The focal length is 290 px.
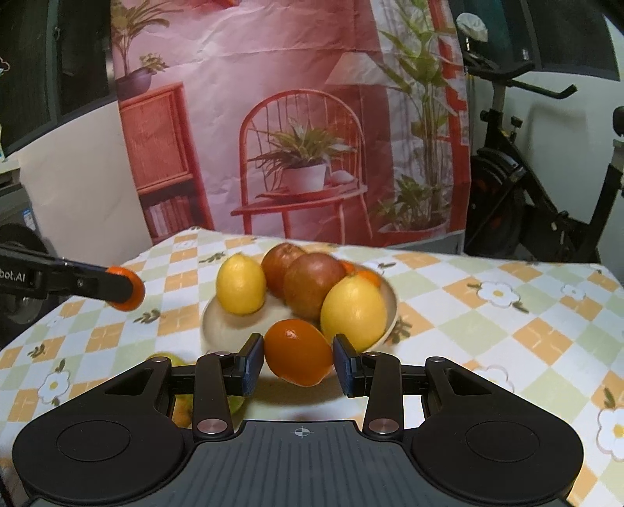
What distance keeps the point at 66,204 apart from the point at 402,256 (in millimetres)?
1330

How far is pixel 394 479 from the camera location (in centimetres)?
4.0

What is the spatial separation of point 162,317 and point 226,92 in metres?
0.704

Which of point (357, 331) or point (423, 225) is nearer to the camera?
point (357, 331)

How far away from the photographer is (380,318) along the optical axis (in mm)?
225

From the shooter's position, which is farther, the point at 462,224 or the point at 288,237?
the point at 462,224

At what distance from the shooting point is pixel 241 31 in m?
0.641

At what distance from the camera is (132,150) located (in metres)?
0.716

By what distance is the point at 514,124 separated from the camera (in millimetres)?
797

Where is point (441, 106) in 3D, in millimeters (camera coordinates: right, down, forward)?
(551, -644, 892)

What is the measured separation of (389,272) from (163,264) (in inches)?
15.52

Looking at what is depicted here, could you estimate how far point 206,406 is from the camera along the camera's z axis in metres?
0.064

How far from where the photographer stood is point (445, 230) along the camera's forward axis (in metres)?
1.140

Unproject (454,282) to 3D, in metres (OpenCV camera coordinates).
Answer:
(0.195, 0.011, 0.328)

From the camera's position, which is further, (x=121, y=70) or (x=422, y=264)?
(x=121, y=70)

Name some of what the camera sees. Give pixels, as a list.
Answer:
- small orange fruit [368, 276]

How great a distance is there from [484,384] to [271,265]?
10.58 inches

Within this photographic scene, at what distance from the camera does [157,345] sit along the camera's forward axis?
29.6 centimetres
